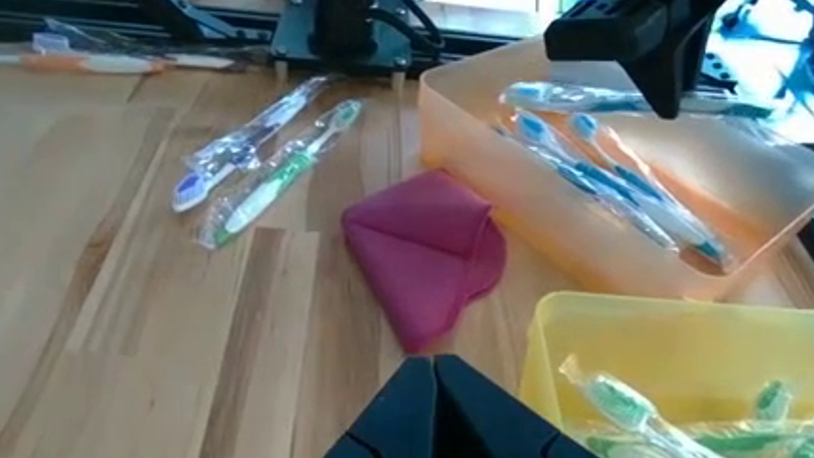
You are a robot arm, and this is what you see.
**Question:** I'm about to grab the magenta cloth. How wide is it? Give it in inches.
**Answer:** Probably around 3.6 in.

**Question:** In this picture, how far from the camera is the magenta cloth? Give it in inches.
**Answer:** 16.0 in, roughly.

